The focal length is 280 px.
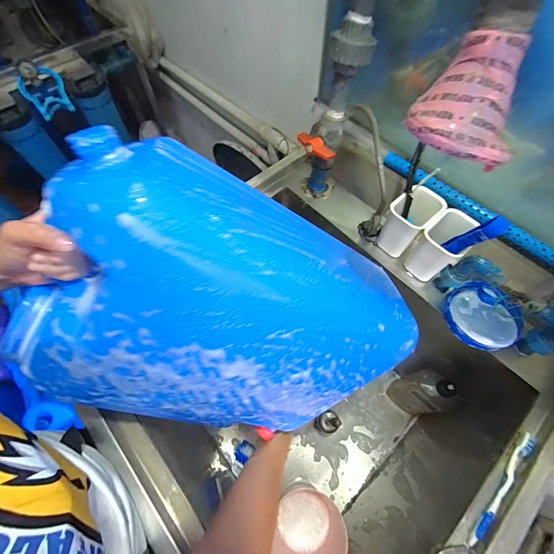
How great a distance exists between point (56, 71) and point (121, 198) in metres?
1.14

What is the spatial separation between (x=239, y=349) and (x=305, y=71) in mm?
1470

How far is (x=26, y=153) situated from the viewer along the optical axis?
980mm

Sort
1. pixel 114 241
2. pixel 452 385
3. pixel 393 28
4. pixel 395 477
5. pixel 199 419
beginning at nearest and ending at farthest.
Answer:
pixel 114 241 → pixel 199 419 → pixel 393 28 → pixel 452 385 → pixel 395 477

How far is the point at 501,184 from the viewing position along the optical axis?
51.1 cm

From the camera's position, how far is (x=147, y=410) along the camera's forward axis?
356mm

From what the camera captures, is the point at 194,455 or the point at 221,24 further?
the point at 221,24

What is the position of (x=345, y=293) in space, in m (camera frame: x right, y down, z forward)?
(0.070, 0.017, 0.291)

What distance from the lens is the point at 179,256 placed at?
0.21 metres

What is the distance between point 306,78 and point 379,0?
1008 millimetres

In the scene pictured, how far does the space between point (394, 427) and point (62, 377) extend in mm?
822

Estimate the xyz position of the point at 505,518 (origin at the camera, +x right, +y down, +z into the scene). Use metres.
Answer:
(0.308, 0.325, 0.382)

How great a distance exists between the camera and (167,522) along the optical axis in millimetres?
380

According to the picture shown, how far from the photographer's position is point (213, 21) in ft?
3.49

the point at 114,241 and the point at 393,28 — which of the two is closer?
the point at 114,241

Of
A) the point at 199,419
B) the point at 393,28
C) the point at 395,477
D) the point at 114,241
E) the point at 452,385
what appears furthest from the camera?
the point at 395,477

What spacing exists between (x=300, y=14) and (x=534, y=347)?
51.97 inches

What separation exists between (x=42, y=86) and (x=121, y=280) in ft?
3.62

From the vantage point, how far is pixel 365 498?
28.89 inches

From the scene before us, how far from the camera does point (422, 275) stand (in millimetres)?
538

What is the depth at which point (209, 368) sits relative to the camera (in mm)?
302

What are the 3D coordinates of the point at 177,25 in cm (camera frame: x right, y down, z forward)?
(-38.3, -96.7, 108.9)

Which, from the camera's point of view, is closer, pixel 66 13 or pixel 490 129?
pixel 490 129
